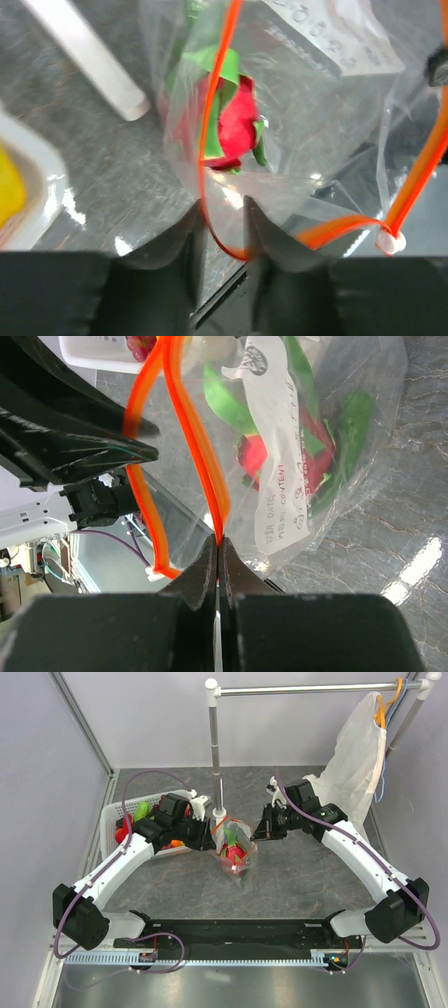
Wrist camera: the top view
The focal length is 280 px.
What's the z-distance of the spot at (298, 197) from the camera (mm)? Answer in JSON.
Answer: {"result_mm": 400}
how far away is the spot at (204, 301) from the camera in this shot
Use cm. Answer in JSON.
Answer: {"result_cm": 35.8}
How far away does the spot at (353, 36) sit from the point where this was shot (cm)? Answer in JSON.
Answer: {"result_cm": 40.7}
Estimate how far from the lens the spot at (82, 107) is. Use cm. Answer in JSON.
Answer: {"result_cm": 26.6}
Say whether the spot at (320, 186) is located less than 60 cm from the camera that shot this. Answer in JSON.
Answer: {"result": true}
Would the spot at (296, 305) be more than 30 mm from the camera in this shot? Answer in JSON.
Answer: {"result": true}
